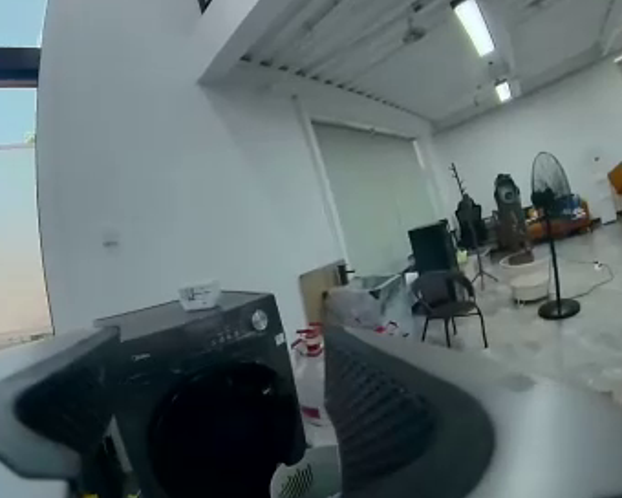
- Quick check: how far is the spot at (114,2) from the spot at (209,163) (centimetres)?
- 165.0 centimetres
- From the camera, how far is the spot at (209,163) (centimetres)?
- 183.8 centimetres
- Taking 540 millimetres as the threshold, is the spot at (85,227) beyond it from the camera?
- yes
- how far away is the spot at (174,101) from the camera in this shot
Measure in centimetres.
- 165.7 centimetres
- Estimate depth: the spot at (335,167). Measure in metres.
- 3.321 metres
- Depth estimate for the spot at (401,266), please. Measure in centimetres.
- 418.8 centimetres
